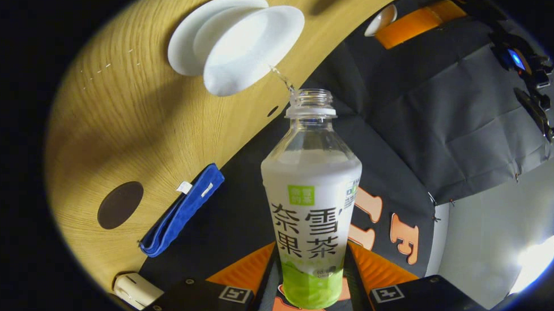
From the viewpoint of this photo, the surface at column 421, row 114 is 74.9 centimeters away.
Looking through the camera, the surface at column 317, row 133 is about 9.2 centimeters away.
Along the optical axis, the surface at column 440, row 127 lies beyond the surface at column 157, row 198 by 44.3 centimeters.
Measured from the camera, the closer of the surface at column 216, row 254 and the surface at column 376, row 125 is the surface at column 216, row 254.
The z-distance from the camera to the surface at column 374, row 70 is 73.6 centimeters.
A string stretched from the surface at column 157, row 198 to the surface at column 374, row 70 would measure 102.9 centimeters.
